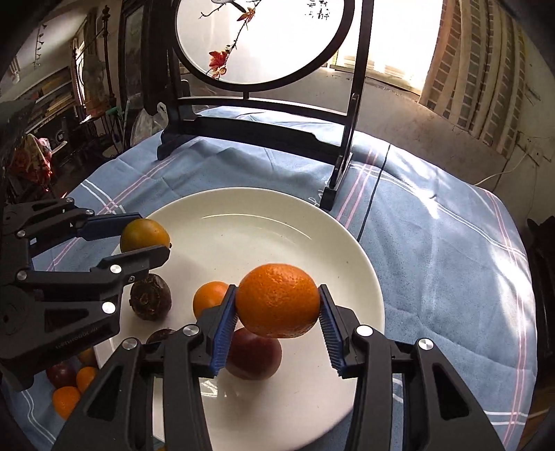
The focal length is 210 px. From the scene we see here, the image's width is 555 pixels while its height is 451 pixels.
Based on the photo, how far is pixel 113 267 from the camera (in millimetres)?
92

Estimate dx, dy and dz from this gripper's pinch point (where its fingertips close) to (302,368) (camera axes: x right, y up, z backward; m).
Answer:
(0.017, -0.066, -0.012)

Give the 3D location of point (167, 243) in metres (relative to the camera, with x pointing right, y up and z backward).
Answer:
(-0.083, -0.005, -0.143)

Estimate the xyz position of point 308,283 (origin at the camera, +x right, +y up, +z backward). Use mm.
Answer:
(15, -23, -104)

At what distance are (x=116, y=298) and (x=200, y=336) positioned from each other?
0.054 metres

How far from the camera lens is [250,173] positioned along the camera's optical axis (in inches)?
12.70

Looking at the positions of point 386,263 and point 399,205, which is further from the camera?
point 399,205

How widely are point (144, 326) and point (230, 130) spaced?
0.326 metres

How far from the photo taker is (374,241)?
24.0 centimetres

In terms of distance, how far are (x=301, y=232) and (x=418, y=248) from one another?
0.517ft

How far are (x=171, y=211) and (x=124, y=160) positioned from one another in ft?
0.924

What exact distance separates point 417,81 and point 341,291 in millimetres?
910

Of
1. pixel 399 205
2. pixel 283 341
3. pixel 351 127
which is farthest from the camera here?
pixel 399 205

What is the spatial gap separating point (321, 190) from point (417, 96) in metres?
0.766

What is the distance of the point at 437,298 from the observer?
18.5cm

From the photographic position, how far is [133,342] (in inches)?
2.36

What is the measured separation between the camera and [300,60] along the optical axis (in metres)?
0.218

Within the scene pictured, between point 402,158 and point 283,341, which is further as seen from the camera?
point 402,158

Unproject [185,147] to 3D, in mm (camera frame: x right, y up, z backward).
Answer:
(-191, 181, -382)

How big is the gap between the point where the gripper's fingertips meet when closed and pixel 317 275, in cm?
7.7

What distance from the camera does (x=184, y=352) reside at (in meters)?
0.060

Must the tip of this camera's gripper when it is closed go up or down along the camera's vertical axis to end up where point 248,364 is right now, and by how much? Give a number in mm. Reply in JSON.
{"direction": "down", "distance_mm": 42}

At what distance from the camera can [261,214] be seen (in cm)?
23.3

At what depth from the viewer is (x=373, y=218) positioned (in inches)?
10.45

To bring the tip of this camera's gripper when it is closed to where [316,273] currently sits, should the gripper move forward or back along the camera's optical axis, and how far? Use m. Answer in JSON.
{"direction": "forward", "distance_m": 0.070}

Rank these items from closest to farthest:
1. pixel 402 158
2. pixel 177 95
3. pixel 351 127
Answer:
pixel 351 127
pixel 177 95
pixel 402 158

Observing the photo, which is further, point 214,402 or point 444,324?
point 444,324
